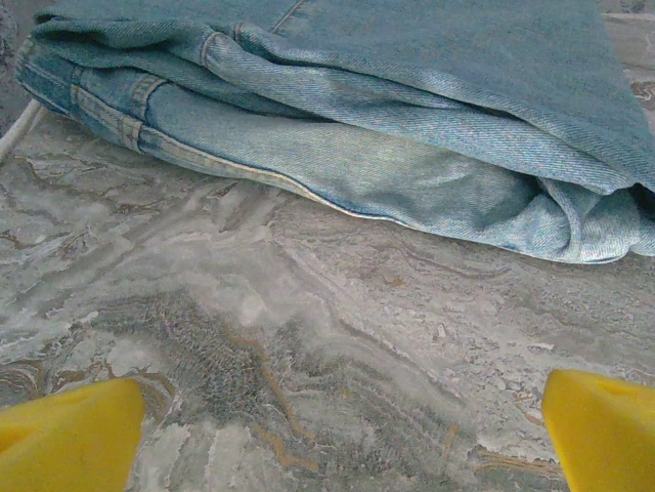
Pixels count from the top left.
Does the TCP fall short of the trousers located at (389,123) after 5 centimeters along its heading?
yes

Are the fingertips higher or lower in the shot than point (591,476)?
higher

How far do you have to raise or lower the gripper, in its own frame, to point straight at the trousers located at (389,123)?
up: 4.2 centimeters

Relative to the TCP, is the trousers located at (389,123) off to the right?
yes

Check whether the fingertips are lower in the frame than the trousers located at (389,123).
yes

